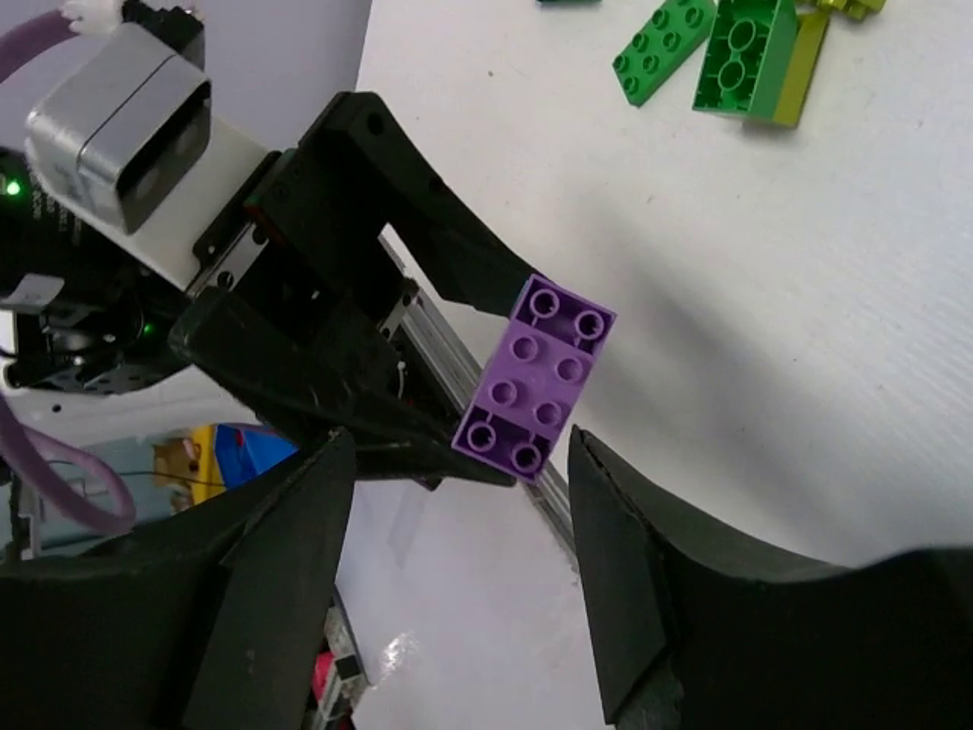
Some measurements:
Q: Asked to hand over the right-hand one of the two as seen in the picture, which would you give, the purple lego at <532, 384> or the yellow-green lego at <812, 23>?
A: the yellow-green lego
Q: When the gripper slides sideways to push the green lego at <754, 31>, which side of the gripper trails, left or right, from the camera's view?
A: left
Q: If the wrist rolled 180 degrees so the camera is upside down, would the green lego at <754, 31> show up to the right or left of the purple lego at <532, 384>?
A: left
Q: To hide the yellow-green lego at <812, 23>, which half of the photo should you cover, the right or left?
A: right
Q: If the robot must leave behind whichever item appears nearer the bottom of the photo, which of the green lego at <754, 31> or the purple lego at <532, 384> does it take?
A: the green lego
